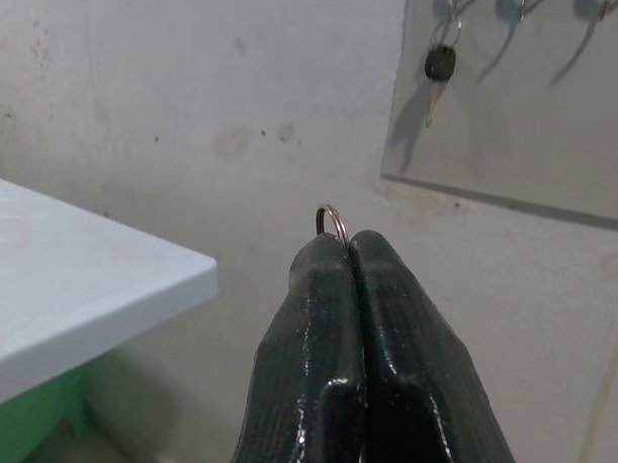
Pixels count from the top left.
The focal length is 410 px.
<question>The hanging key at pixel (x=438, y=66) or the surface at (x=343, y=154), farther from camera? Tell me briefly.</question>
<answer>The surface at (x=343, y=154) is deeper.</answer>
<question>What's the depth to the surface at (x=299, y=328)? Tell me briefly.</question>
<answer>Roughly 63 millimeters.</answer>
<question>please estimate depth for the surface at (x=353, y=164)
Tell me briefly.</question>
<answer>500 millimeters from the camera.</answer>
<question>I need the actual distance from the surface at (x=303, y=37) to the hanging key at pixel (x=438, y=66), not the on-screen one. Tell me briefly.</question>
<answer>That's roughly 180 millimeters.</answer>
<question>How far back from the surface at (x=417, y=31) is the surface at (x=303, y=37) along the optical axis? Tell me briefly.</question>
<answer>Something like 86 millimeters.</answer>
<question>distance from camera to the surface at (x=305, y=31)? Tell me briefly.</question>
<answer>498 millimeters from the camera.</answer>
